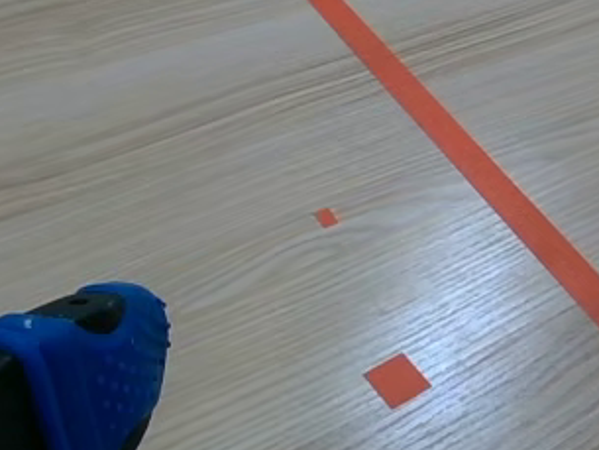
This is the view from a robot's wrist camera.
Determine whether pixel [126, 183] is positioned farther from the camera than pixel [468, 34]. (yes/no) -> no
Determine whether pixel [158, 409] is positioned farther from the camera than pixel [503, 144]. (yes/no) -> no
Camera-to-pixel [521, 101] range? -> 0.386 meters
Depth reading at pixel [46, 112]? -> 0.379 meters
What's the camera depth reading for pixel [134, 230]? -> 0.337 meters
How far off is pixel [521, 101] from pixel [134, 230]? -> 0.198 meters
